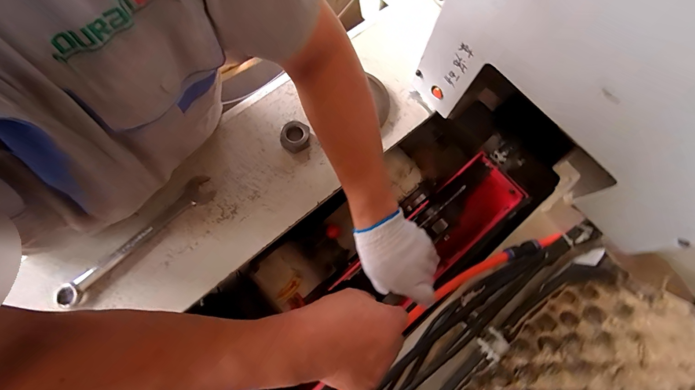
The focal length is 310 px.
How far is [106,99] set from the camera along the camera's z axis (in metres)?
0.24

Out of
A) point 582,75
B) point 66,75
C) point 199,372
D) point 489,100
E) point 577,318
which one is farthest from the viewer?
point 489,100

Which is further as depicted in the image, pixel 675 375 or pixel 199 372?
pixel 675 375

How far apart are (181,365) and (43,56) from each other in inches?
9.25

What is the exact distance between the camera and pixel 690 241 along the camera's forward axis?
0.33m

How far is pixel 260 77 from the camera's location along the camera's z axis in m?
0.96

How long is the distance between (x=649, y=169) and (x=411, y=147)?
42.4 centimetres

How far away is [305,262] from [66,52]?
488mm

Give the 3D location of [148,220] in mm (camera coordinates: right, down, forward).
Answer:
(-302, 38, 472)

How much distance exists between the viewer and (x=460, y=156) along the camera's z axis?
2.243 feet

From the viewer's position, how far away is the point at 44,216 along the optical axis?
0.27 m

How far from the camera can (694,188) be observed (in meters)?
0.30

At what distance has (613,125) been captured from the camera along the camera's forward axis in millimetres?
322

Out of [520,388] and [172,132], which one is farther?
[520,388]

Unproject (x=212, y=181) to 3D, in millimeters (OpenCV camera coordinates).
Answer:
(-213, -22, 493)

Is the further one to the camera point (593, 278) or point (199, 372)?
point (593, 278)

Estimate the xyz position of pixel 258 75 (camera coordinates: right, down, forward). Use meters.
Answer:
(-0.274, -0.369, 0.964)

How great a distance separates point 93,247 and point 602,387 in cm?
70.5

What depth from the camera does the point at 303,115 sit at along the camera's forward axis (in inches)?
21.21

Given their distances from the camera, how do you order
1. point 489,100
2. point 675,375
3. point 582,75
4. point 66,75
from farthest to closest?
point 489,100
point 675,375
point 582,75
point 66,75

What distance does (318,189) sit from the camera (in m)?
0.50

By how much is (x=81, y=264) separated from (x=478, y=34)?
0.62 meters

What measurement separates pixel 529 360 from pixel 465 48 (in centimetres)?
42.1
